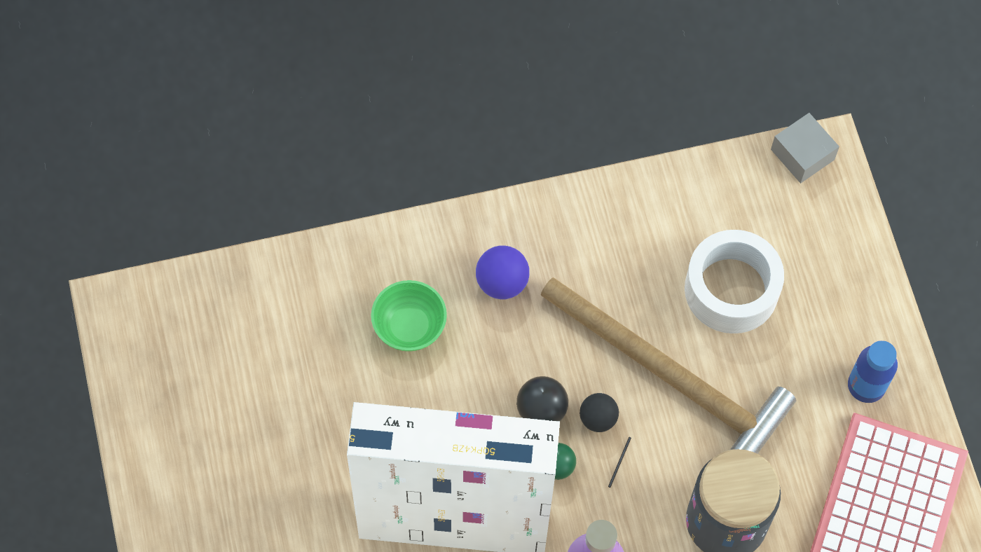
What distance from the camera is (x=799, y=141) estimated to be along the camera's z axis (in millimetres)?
2478

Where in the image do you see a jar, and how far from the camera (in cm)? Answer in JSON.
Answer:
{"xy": [733, 502], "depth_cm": 221.3}

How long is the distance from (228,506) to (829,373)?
678 millimetres

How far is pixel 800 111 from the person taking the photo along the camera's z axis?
11.545ft

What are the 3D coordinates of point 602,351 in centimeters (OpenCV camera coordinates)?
(12.5, 8.4, 241.0)

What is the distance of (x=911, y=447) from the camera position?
7.719ft

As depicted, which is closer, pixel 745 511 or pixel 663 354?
pixel 745 511

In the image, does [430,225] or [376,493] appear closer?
[376,493]

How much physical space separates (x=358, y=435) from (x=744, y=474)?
0.421 meters

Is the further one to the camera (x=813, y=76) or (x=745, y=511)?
(x=813, y=76)

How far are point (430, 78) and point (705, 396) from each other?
4.252 feet

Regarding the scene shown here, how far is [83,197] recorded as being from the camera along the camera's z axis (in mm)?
3439

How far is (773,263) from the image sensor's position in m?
2.403

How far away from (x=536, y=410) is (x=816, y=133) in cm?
47.3

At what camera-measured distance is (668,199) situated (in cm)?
248.5

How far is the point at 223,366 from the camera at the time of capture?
94.34 inches

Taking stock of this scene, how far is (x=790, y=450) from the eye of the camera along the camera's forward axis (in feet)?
7.767

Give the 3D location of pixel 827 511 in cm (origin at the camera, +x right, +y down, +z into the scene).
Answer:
(36.2, 25.3, 232.6)

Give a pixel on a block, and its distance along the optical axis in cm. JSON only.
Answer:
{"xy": [804, 148], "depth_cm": 247.5}
